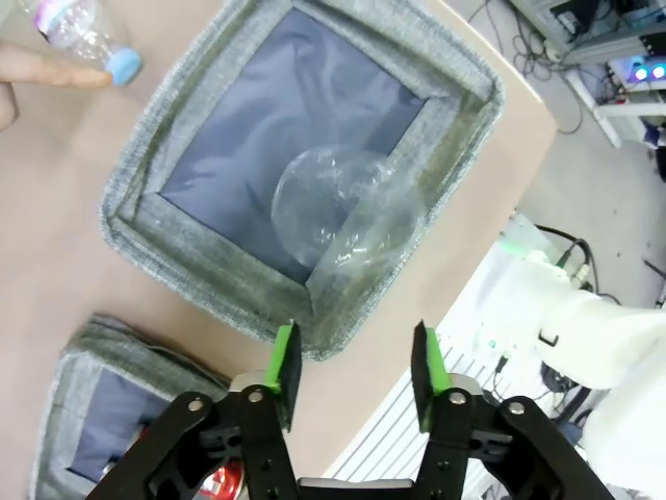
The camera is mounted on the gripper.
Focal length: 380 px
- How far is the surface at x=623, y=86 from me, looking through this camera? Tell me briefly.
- 145.4 centimetres from the camera.
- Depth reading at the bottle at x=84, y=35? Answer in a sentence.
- It's about 22.9 centimetres away.
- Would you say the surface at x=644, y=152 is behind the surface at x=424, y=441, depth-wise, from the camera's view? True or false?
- True
